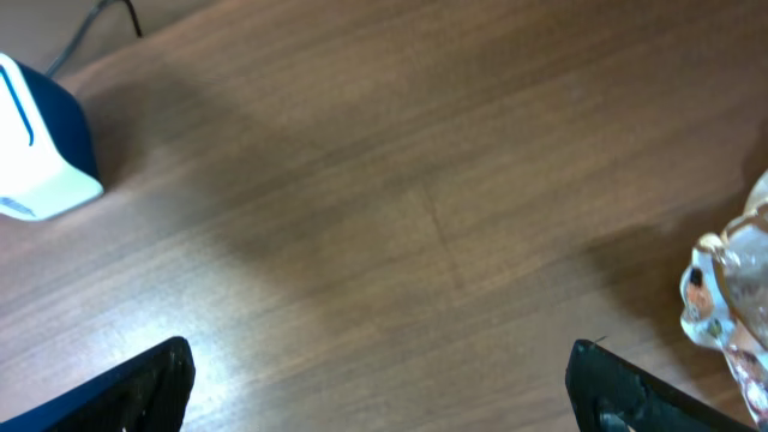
Depth-wise, along the approach, the white-and-blue box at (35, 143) lies in front of the fingers by 245 mm.
Relative to the jaws, the side-to-side position of the white-and-blue box is 291 mm left.
